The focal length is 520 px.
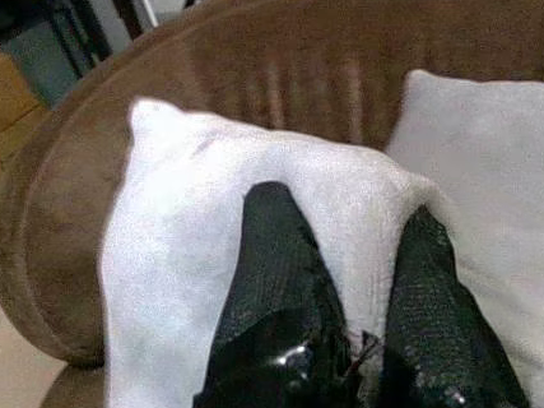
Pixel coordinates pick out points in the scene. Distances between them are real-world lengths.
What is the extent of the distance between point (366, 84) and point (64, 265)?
1.401 feet

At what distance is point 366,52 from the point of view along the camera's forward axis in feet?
1.899

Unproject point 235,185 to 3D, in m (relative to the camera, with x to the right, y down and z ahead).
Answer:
(-0.007, -0.004, 0.106)

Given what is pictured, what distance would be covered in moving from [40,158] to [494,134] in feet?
1.740

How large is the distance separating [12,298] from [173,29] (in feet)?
1.313

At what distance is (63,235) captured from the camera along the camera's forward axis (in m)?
0.648

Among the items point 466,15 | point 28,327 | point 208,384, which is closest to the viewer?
point 208,384

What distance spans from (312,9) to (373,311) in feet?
1.968

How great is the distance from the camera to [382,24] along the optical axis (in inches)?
22.26

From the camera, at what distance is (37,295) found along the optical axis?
2.171 ft

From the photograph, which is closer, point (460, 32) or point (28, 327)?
point (460, 32)

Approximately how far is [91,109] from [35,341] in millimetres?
305

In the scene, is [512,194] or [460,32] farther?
[460,32]

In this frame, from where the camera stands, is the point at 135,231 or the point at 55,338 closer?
the point at 135,231

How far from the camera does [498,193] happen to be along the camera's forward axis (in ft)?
1.225

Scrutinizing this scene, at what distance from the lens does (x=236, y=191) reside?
0.105 metres

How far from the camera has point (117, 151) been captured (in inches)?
26.15

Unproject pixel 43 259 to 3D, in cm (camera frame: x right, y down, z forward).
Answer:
(-27.5, 6.7, 64.8)

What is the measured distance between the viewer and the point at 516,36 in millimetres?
481

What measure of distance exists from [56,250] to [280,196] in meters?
0.630

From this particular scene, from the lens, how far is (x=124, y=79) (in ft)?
2.212

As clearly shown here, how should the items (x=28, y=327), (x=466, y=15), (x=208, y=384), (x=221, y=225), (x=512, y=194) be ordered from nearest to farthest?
(x=208, y=384) < (x=221, y=225) < (x=512, y=194) < (x=466, y=15) < (x=28, y=327)

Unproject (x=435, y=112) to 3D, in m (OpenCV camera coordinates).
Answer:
(0.146, -0.081, 0.449)
